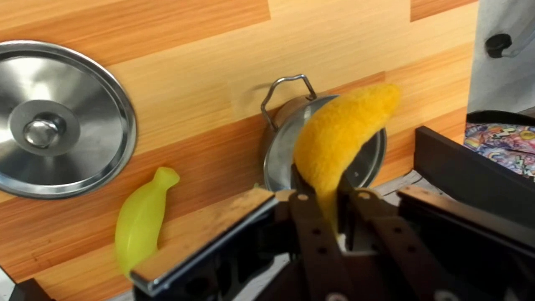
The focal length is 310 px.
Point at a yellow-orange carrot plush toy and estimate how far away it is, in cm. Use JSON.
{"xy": [334, 138], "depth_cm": 14.9}
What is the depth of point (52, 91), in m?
0.18
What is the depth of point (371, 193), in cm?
13.5
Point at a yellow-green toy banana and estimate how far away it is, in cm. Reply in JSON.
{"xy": [140, 221], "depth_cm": 20.7}
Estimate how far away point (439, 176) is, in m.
0.27
